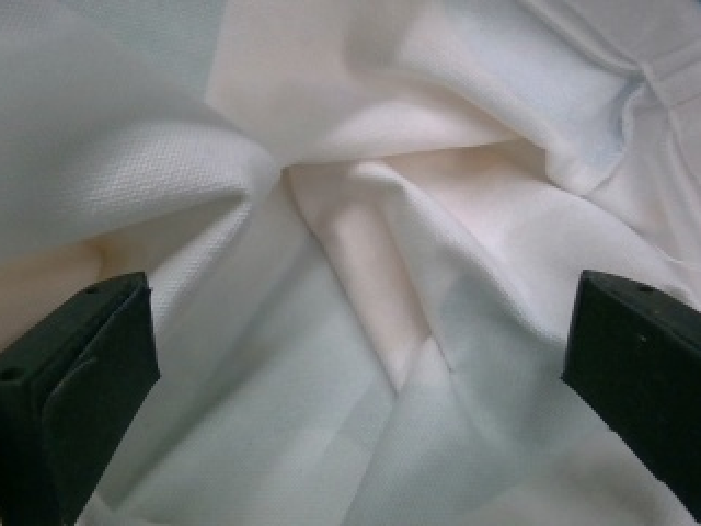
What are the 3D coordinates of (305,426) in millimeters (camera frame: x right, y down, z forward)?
(-15, 52, 151)

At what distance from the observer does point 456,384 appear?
15.6cm

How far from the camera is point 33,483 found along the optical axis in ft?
0.196

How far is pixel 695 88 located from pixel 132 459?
8.00 inches

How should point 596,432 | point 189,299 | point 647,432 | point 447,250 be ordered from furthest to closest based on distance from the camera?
point 447,250 → point 596,432 → point 189,299 → point 647,432

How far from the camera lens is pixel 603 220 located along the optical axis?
0.501 feet

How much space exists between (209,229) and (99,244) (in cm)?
2.9

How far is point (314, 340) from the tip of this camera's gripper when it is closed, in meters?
0.055

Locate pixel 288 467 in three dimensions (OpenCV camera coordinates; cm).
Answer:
(-2.0, 6.3, 14.5)

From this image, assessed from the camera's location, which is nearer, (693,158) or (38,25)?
(38,25)

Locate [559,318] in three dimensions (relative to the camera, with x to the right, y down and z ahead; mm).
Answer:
(51, 14, 121)

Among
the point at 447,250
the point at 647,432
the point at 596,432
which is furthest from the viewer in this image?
the point at 447,250

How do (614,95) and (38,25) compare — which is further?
(614,95)

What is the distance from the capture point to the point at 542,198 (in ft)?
0.562

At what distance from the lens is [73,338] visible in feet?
0.221

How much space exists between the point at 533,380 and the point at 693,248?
8.2cm

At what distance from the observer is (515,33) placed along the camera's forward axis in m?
0.157

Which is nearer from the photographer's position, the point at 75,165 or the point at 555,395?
the point at 75,165

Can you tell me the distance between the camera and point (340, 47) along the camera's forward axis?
16.0cm

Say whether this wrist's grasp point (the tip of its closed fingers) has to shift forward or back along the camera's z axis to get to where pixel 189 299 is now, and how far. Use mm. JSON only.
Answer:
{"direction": "back", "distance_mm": 22}

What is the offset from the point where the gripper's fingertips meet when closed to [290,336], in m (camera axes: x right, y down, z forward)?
(-0.022, 0.018, 0.050)

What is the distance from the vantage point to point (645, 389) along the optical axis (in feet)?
0.236

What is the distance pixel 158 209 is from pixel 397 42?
105mm

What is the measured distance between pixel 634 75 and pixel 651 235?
0.058 metres

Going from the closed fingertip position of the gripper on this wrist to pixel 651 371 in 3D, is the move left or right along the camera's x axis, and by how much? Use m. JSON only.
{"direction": "right", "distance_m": 0.042}

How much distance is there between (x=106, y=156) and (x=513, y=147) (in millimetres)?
146

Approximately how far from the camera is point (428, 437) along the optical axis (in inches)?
5.55
